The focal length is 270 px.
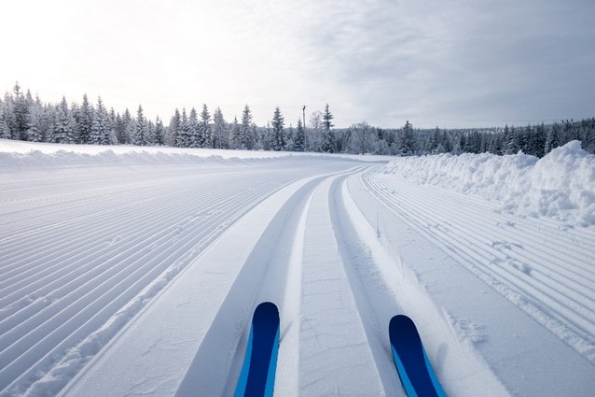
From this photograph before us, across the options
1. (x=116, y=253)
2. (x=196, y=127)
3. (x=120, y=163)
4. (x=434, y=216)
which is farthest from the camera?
(x=196, y=127)

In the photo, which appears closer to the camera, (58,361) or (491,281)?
(58,361)

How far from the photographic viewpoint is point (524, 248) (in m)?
4.16

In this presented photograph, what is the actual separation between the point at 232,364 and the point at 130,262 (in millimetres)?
2581

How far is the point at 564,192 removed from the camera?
5059 millimetres

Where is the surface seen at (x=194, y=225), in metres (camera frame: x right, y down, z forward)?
(-2.30, 0.60, 6.10)

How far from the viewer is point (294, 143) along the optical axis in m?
63.5

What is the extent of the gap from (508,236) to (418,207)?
292 cm

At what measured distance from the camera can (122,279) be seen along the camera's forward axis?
3.59 metres

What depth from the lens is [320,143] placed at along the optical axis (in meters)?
65.3

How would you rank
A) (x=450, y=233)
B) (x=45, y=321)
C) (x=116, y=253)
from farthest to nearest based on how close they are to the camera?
(x=450, y=233) → (x=116, y=253) → (x=45, y=321)

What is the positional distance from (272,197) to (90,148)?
21.6 m

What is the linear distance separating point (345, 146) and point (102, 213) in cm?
7694

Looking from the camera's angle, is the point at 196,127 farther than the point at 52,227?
Yes

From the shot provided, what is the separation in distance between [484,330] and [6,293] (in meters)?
5.14

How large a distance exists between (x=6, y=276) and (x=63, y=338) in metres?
1.90

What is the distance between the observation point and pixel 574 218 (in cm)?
449

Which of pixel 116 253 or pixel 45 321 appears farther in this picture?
pixel 116 253

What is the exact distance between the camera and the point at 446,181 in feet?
32.5

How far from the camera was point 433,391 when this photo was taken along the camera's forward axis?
6.89 feet

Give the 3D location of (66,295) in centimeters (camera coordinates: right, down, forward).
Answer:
(-267, 112, 317)

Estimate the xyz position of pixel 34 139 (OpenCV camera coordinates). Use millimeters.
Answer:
(-54749, -12253, 57094)

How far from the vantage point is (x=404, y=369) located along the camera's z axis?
2242mm
